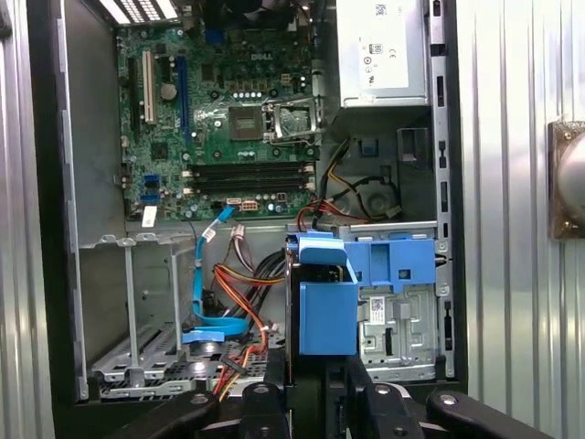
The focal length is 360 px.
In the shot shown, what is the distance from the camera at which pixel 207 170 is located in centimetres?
44.9

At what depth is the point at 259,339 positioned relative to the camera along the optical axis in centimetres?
42.6

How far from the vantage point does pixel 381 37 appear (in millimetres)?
319

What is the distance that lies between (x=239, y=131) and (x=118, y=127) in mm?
151

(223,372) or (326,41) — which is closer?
(223,372)

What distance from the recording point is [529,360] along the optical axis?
497 millimetres

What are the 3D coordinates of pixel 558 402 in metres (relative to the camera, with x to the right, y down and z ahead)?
(0.373, 0.250, 0.501)

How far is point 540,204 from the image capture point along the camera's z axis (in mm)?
489

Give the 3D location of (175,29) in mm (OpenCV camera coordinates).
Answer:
(-147, -244, 449)

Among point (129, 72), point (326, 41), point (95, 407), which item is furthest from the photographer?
point (129, 72)

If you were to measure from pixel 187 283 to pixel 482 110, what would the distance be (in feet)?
1.439

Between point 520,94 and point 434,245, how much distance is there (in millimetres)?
321

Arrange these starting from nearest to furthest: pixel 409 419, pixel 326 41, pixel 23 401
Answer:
pixel 409 419, pixel 326 41, pixel 23 401

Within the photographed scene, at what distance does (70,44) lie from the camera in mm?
354

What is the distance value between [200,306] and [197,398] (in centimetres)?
29.2

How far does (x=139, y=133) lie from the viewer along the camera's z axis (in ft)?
1.473

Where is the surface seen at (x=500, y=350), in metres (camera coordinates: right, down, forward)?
(0.288, 0.175, 0.496)

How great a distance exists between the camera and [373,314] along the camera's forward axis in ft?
1.047

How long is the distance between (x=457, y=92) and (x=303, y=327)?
0.273 metres

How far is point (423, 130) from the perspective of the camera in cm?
32.2

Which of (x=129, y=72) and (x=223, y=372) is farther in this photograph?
(x=129, y=72)

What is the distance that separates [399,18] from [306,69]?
0.512 ft

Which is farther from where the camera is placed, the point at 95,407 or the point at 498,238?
the point at 498,238
